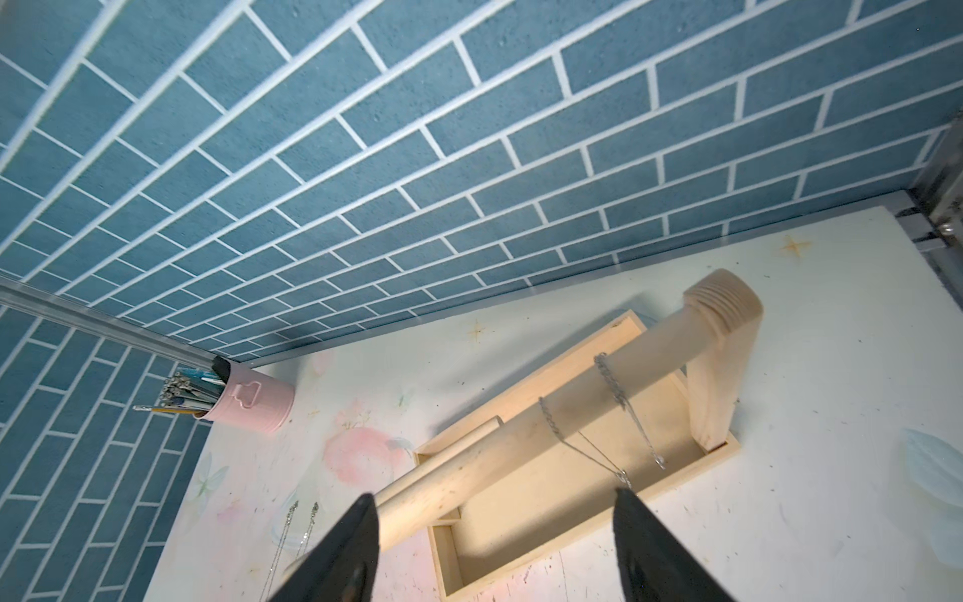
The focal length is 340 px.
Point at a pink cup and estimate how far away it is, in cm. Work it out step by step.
Location: (256, 402)
Opposite edges: (224, 392), (286, 418)
Span in the image = sqrt((286 - 224)^2 + (418 - 392)^2) = 67 px
Actual span ≈ 11.1 cm
Distance = focal length * actual span / span in the image = 340 * 11.1 / 67 = 56.3 cm
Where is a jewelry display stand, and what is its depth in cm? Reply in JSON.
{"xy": [489, 462], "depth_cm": 15.2}
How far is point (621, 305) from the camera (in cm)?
41.8
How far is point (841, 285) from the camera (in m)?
0.325
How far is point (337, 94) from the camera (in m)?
0.291
